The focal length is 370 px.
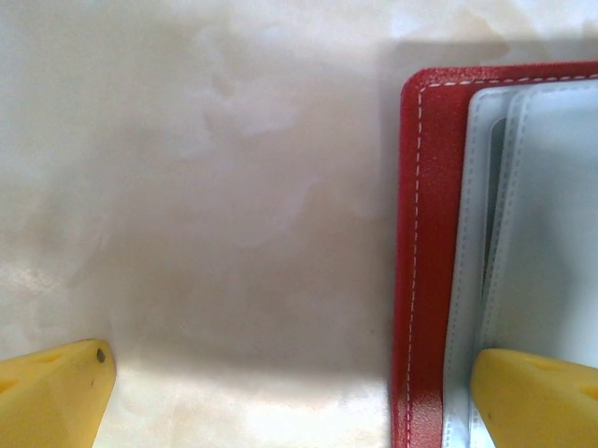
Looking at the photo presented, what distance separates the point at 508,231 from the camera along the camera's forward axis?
77 mm

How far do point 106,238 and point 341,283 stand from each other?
5.8cm

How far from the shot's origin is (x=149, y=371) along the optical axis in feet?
0.315

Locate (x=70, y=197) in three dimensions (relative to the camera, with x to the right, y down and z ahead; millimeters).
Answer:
(-52, -7, 86)

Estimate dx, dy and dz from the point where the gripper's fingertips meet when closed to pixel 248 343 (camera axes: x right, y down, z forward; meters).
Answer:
(-0.012, -0.004, 0.001)

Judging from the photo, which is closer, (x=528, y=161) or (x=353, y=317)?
(x=528, y=161)

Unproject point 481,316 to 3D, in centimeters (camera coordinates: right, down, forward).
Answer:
(4.4, 2.1, 8.4)

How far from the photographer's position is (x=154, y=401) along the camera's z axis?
9.8 centimetres

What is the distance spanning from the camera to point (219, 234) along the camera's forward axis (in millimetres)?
88

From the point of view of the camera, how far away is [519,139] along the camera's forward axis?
71 millimetres

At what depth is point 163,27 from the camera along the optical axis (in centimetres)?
7.8

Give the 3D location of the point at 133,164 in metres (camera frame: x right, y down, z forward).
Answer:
(-0.037, -0.014, 0.084)

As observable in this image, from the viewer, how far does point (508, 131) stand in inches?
2.79

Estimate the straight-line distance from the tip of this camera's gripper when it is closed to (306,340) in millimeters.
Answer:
6

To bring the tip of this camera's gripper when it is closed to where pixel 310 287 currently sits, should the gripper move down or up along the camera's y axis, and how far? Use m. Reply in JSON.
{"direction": "up", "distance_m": 0.019}

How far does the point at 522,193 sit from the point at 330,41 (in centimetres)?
5.1

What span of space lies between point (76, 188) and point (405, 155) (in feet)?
0.247

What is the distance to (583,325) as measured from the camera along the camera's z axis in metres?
0.083

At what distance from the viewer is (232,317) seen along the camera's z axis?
0.305 ft

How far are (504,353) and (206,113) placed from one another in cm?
8.8

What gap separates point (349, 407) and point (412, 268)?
0.044 meters

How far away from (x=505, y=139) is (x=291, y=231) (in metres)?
0.049

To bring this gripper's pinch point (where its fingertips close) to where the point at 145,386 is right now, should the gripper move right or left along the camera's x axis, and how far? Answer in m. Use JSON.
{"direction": "left", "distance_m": 0.040}

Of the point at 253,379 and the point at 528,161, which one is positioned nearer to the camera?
the point at 528,161
